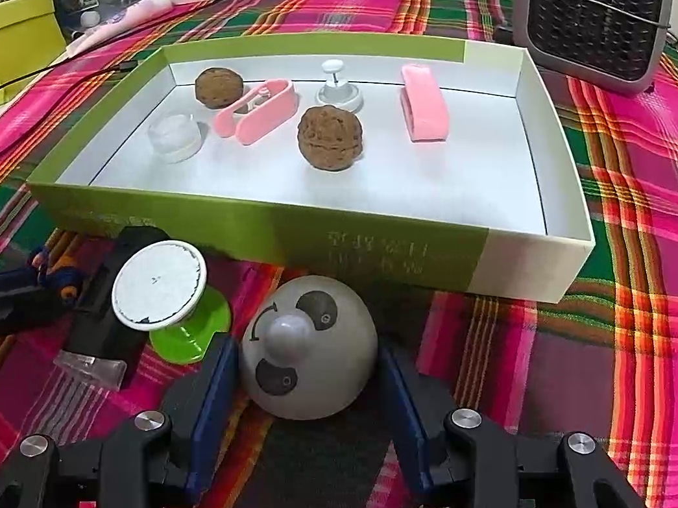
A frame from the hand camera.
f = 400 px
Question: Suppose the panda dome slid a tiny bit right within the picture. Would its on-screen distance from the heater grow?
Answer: No

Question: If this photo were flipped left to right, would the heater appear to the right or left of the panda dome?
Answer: Left

